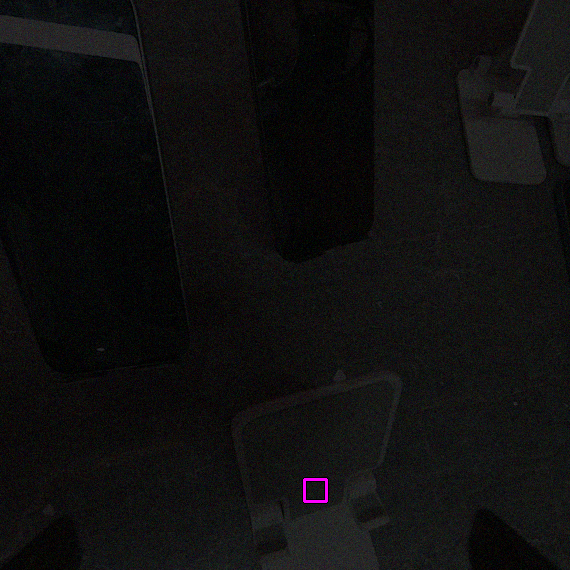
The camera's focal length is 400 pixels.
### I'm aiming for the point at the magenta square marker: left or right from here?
right

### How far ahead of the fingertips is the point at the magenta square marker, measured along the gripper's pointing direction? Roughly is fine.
7 cm

